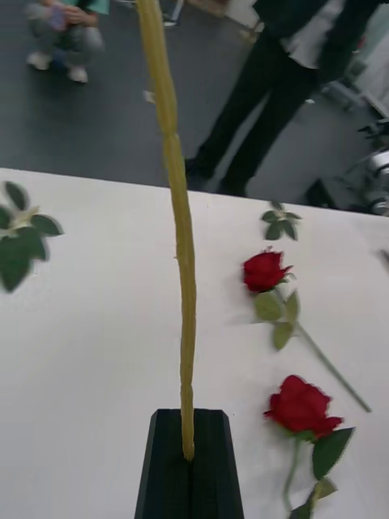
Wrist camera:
Prompt: Which is nearer to bumping into the top border of the picture: the leaf sprig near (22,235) or the bloom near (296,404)?
Response: the leaf sprig

Prompt: Someone named the side of the bloom that the leaf sprig is on and got it right. Which side did they name, left or right?
Response: left

Prompt: Which direction, left or right as seen by the camera, moves the leaf sprig horizontally farther from the bloom?
Response: left

